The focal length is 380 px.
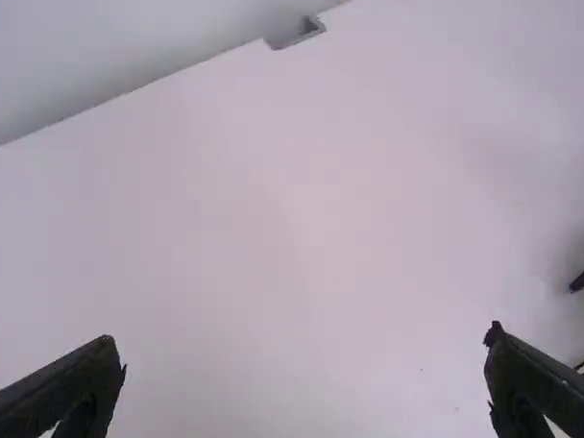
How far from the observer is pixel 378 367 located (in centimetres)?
22.7

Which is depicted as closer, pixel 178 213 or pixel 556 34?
pixel 178 213

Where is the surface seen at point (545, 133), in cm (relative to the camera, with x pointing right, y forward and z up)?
(21.5, 31.0, 7.3)

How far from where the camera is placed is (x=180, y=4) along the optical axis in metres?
0.358

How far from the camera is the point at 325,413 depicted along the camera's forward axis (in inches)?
8.51

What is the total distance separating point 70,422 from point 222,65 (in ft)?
1.186

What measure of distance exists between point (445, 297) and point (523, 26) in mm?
322

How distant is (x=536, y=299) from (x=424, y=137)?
151 millimetres

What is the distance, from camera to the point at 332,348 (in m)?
0.234

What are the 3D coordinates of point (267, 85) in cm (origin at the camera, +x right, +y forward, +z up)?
(-2.4, 36.2, 12.9)

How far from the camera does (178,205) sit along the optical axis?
0.976ft

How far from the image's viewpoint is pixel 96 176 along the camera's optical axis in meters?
0.318

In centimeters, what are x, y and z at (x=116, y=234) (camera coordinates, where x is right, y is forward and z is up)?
(-13.3, 28.7, -1.2)

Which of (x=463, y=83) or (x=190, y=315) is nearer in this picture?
(x=190, y=315)

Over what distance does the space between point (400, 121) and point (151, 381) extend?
276 millimetres

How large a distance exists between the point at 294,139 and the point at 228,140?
0.058 metres

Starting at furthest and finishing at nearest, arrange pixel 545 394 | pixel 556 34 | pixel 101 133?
pixel 556 34
pixel 101 133
pixel 545 394

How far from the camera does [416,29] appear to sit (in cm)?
39.2

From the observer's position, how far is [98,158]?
32.8 centimetres

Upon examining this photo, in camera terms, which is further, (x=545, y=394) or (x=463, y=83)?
(x=463, y=83)

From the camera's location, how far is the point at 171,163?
1.048 ft

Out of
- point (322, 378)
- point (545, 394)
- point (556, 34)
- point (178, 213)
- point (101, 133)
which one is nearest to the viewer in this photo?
point (545, 394)

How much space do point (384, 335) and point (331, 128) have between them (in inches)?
7.10
